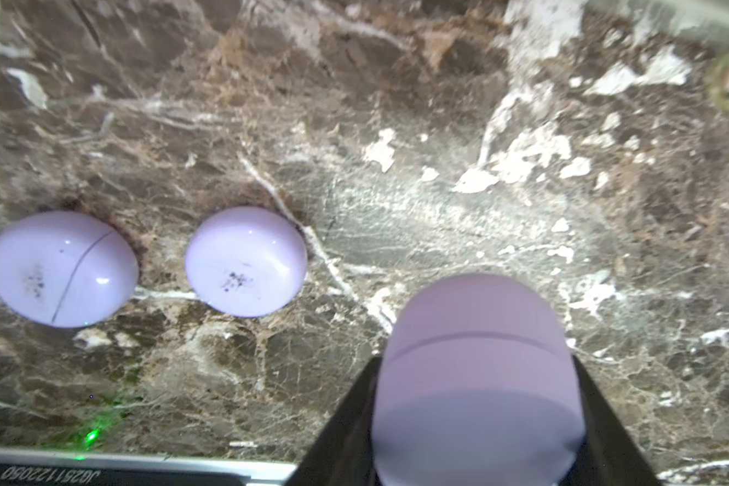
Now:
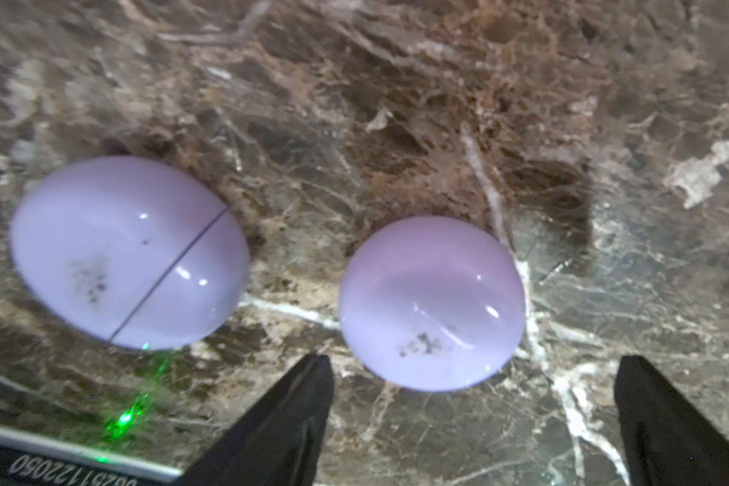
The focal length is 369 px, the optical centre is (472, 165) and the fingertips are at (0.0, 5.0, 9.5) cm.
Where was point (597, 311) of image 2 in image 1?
[368, 249]
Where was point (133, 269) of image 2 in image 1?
[57, 270]
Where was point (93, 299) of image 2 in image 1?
[37, 295]
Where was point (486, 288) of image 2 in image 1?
[268, 237]
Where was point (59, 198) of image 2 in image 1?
[9, 239]
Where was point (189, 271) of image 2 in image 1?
[90, 265]
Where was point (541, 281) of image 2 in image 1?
[324, 237]
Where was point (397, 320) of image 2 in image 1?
[216, 269]
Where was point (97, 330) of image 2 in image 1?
[43, 318]
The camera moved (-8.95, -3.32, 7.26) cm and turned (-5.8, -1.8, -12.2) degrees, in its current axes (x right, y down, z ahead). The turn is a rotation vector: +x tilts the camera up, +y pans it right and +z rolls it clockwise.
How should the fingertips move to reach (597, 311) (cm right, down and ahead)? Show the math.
In image 1: (368, 249)
Lens distortion: small
Corrected for the turn = (368, 249) rotated by (5.8, 1.8, 12.2) degrees = (371, 188)
Parallax in x = 371 - 597 = -226 px
Pixels from centre = 371 - 472 = -101 px
Depth = (focal length × move right - pixels from centre × move ahead) / parallax = (369 × (-8.95) - (-101) × 7.26) / (-226) = (-3302.55 - (-733.26)) / (-226) = -2569.29 / (-226) = 11.4 cm
Right of the camera ≈ 3.9 cm
Down from the camera ≈ 4.2 cm
From the fingertips = (right, down, depth) - fingertips = (3.9, 4.2, 11.4) - (0.0, 5.0, 9.5) = (3.9, -0.8, 1.9) cm
Between the fingers? no
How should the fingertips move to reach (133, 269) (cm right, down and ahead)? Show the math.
In image 1: (57, 270)
Lens distortion: small
Corrected for the turn = (57, 270) rotated by (5.8, 1.8, 12.2) degrees = (78, 144)
Parallax in y = 144 - 269 = -125 px
Pixels from centre = 144 - 165 = -21 px
Depth = (focal length × move down - pixels from centre × move ahead) / parallax = (369 × (-3.32) - (-21) × 7.26) / (-125) = (-1225.08 - (-152.46)) / (-125) = -1072.62 / (-125) = 8.6 cm
Right of the camera = (x - centre x) × depth / focal length = (133 - 472) × 8.6 / 369 = -7.9 cm
Down from the camera = (y - centre y) × depth / focal length = (269 - 165) × 8.6 / 369 = 2.4 cm
From the fingertips = (right, down, depth) - fingertips = (-7.9, 2.4, 8.6) - (0.0, 5.0, 9.5) = (-7.9, -2.6, -0.9) cm
Between the fingers? no
